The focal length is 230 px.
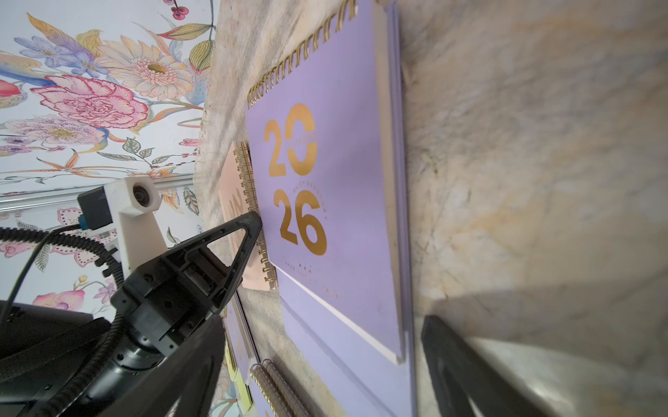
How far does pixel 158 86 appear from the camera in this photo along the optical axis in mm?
386

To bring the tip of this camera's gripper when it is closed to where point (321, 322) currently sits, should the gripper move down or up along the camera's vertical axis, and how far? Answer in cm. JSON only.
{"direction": "down", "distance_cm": 3.0}

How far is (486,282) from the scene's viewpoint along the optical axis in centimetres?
7.6

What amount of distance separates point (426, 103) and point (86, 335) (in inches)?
11.01

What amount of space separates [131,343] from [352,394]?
7.03 inches

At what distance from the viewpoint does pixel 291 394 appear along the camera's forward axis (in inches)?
9.68

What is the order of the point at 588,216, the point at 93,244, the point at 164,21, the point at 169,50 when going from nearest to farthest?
the point at 588,216
the point at 93,244
the point at 164,21
the point at 169,50

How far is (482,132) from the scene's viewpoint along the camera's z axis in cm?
7.0

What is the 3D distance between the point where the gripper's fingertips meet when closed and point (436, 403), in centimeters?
5.7

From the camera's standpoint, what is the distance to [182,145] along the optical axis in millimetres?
617

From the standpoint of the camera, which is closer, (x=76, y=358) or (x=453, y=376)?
(x=453, y=376)

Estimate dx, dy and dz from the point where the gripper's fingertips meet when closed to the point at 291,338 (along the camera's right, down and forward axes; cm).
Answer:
(-3.5, 7.8, 13.8)

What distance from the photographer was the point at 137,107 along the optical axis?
424 millimetres

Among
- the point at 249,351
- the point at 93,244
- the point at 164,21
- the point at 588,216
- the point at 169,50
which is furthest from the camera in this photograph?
the point at 249,351

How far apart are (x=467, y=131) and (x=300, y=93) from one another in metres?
0.088

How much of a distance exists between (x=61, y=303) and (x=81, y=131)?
1.674ft

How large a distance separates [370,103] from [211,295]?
19.0 centimetres

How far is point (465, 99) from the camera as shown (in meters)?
0.072

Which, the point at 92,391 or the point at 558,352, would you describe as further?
the point at 92,391

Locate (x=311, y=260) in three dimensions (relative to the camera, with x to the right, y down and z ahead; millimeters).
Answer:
(-10, 37, 153)

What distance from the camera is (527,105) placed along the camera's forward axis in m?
0.061

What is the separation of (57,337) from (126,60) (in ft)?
1.072

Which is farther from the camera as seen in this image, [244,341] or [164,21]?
[244,341]

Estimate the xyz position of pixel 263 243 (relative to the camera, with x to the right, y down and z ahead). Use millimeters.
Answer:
(-61, 39, 227)

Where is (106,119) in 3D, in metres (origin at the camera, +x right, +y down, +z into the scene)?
(-0.408, -0.140, 0.434)

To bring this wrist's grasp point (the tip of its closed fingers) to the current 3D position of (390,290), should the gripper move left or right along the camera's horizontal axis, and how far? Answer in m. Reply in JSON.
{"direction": "right", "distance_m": 0.027}

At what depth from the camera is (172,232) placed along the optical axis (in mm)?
803
